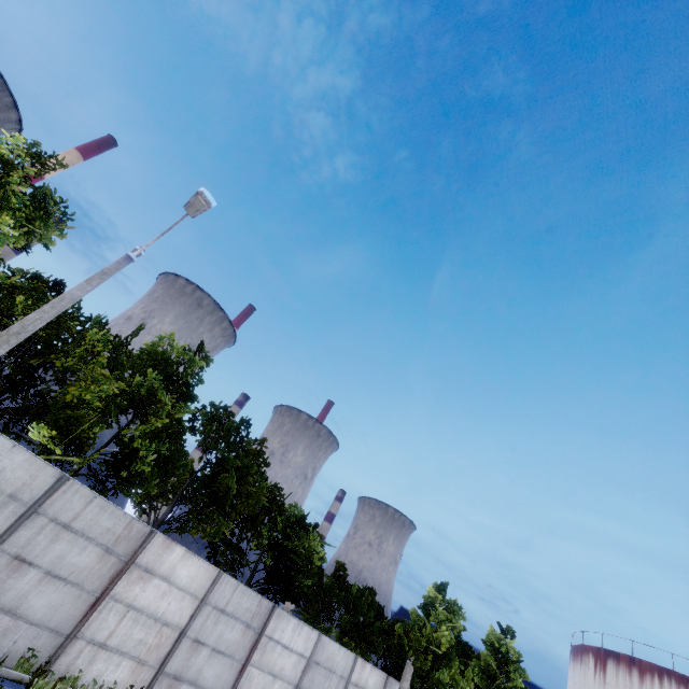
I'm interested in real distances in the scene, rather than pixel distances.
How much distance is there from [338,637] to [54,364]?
68.0 ft

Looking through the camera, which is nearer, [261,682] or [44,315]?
[44,315]

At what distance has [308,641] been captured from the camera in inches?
557

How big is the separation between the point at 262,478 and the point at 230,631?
20.4 ft

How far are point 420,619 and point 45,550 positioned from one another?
2787 centimetres

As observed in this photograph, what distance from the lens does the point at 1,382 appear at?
12.8 m

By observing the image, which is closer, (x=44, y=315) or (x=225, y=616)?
(x=44, y=315)

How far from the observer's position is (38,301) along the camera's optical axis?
11.3 metres

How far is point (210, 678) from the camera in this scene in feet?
37.3

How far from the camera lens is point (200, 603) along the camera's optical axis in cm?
1134

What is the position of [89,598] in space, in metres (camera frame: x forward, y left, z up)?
(9.34, 6.90, -6.87)

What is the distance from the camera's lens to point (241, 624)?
12289 mm

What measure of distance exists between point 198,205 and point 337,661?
1892 centimetres

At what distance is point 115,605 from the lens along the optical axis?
385 inches

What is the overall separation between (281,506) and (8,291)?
1765cm

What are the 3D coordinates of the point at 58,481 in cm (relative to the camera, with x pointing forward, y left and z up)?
(903, 749, -360)

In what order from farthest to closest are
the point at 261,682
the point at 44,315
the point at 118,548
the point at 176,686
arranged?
the point at 261,682, the point at 176,686, the point at 118,548, the point at 44,315

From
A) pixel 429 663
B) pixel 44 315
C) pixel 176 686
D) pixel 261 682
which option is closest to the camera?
pixel 44 315

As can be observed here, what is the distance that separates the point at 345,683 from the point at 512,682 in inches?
1032

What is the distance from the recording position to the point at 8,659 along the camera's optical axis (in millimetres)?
8203

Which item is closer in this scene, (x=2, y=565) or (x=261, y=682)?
(x=2, y=565)

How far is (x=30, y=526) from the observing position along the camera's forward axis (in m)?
8.63

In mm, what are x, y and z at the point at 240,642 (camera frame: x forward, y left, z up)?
(12195, 3678, -10538)
